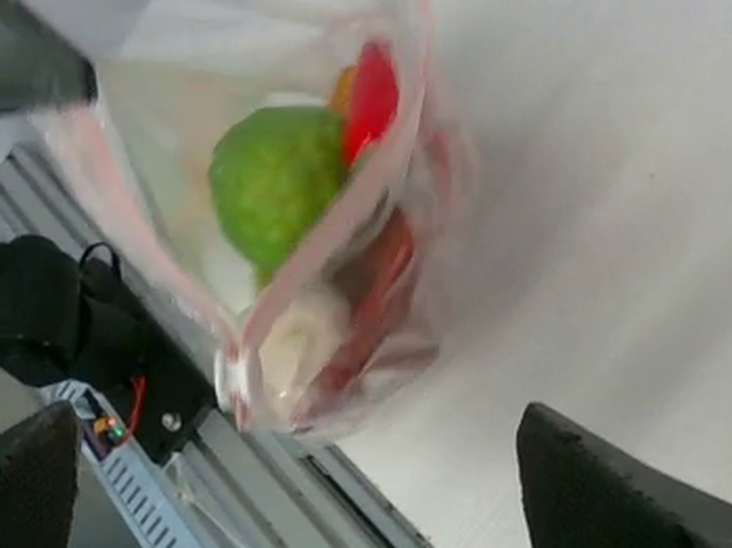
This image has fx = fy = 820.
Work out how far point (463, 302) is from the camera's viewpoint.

The camera is 49.7 centimetres from point (463, 302).

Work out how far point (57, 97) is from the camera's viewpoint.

The camera is 24.7 centimetres from point (57, 97).

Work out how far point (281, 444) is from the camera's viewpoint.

The camera is 53.5 centimetres from point (281, 444).

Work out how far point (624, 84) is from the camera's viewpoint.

The camera is 49.1 centimetres from point (624, 84).

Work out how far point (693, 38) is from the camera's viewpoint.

The camera is 47.8 centimetres from point (693, 38).

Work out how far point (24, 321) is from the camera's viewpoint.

The camera is 49.3 centimetres from point (24, 321).

